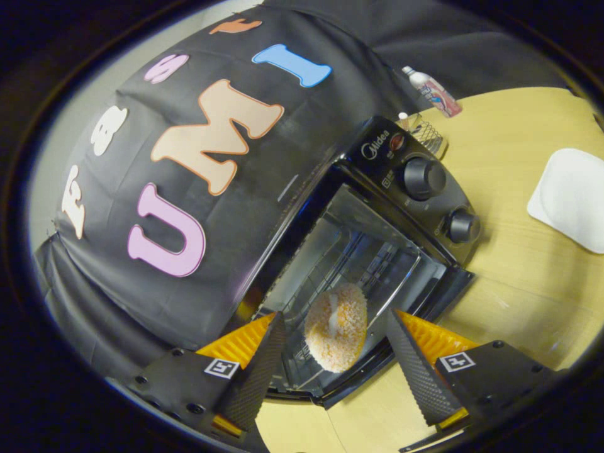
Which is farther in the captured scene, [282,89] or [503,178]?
[282,89]

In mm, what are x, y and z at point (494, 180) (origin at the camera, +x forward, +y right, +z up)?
(181, 256, 78)

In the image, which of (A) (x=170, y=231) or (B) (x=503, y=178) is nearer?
(B) (x=503, y=178)

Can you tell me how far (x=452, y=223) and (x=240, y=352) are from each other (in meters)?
0.189

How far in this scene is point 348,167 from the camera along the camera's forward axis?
0.121 meters

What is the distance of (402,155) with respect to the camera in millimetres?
125

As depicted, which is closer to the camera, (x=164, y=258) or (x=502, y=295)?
(x=502, y=295)

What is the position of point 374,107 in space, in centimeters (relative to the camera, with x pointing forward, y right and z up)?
(59.7, 23.7, 50.4)

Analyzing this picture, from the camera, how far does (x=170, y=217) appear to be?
56.0cm

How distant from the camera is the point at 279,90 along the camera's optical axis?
1.733 feet

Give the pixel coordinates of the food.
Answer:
[336,327]

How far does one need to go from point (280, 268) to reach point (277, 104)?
626 mm

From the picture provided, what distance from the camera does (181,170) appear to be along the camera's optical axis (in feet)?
1.746

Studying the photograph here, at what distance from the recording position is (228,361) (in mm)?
69

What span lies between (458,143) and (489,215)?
215 millimetres

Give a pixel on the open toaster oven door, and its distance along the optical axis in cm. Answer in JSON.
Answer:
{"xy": [369, 358], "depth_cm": 17.4}

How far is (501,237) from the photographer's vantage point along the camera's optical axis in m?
0.145

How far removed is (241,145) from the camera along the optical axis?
21.79 inches

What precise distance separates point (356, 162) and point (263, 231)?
0.535m
